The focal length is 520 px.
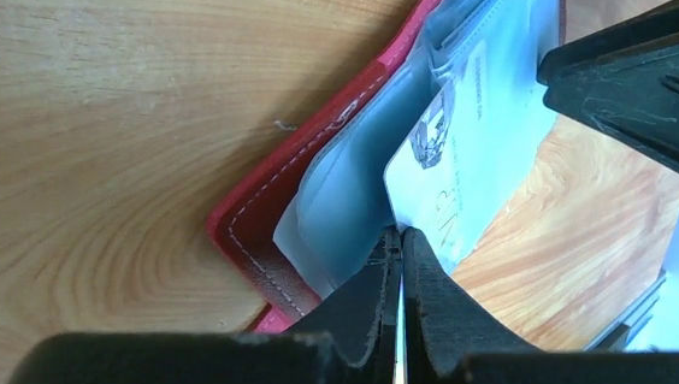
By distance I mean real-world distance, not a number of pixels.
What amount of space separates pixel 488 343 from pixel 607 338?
51.5 centimetres

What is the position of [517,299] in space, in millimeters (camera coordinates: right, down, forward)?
(99, 60, 282)

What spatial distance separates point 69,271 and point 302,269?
4.9cm

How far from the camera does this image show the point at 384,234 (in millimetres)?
135

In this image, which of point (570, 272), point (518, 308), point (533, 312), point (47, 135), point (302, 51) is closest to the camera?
point (47, 135)

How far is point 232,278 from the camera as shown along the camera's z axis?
0.435 feet

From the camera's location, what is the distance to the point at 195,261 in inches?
4.86

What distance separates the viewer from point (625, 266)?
0.47m

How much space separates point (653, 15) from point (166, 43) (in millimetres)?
165

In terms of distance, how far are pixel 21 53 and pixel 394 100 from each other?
8.0 centimetres

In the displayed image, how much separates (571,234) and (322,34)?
25.2 centimetres

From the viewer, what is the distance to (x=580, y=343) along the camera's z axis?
43.2 centimetres

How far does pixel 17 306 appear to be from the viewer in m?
0.10

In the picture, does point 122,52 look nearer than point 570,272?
Yes

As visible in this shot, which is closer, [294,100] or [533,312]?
[294,100]

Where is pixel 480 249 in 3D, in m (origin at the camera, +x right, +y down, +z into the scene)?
(0.064, 0.026, 0.229)

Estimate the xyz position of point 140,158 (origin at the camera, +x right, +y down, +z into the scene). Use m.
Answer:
(-0.038, -0.007, 0.106)

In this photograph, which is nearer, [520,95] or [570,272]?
[520,95]

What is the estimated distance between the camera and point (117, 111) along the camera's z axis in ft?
0.33

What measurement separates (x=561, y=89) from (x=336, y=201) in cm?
8.7

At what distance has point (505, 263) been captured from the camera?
0.829 feet

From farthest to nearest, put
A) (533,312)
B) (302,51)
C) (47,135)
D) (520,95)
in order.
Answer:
(533,312), (520,95), (302,51), (47,135)

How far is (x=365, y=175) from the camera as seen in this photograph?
0.439 ft
